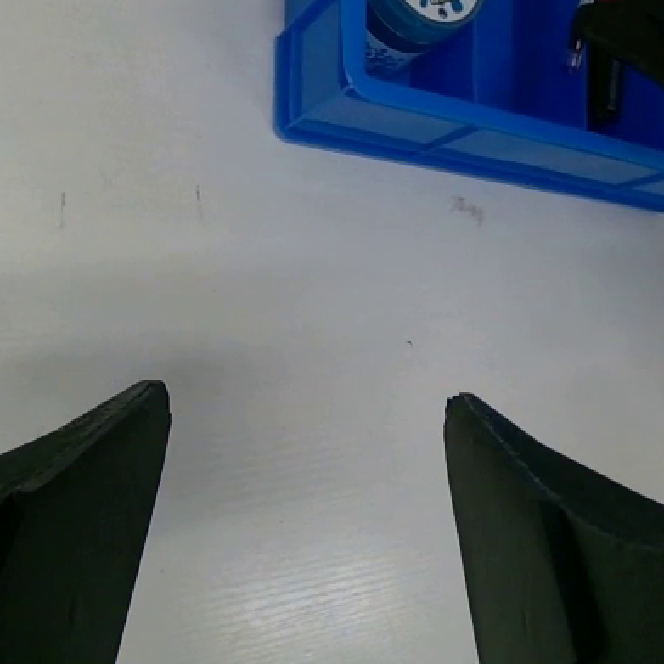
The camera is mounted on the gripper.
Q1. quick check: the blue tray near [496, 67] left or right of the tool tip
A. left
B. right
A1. B.

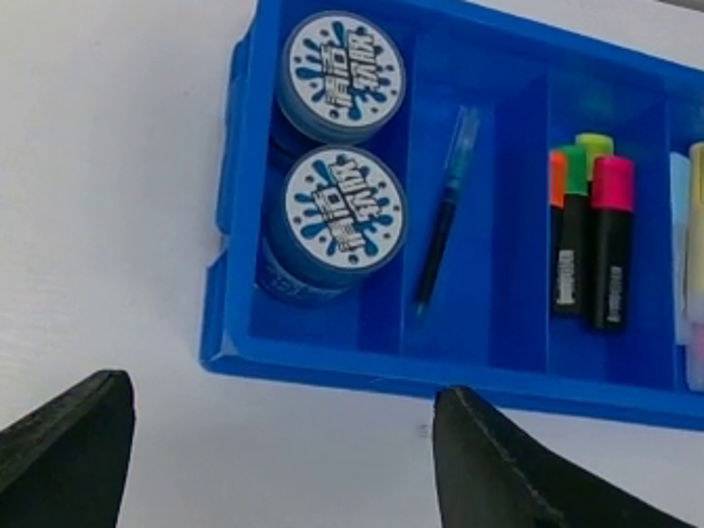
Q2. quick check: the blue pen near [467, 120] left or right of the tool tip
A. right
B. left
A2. A.

